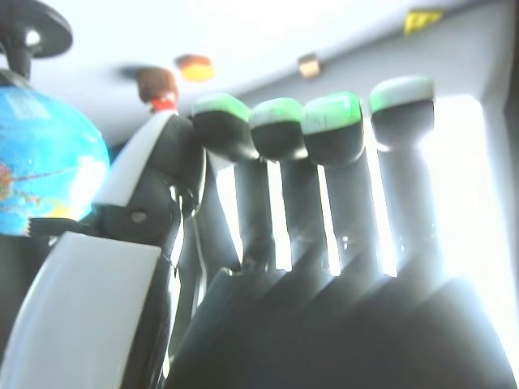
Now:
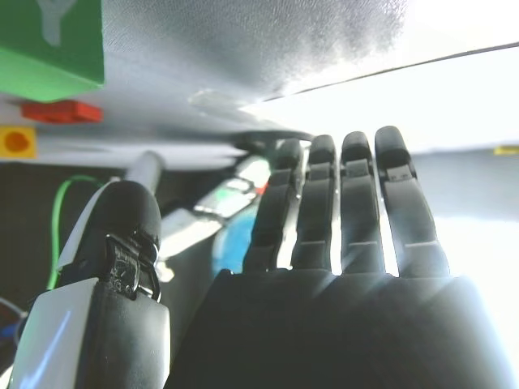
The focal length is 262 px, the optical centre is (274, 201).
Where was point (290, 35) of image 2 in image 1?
out of view
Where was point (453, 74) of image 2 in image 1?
out of view
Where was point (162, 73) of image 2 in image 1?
out of view
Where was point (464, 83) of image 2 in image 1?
out of view
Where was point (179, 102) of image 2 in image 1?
out of view
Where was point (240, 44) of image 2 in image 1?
out of view
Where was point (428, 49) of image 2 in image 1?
out of view
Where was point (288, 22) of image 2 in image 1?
out of view
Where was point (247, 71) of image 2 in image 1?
out of view
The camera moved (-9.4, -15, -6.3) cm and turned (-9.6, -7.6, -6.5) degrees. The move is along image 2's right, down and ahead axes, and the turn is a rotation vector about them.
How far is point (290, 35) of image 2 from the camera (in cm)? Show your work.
In image 1: out of view, so can't triangulate
Depth by eye ≈ 10.5 cm
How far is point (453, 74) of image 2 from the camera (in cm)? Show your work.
In image 1: out of view, so can't triangulate
Depth by eye ≈ 14.6 cm
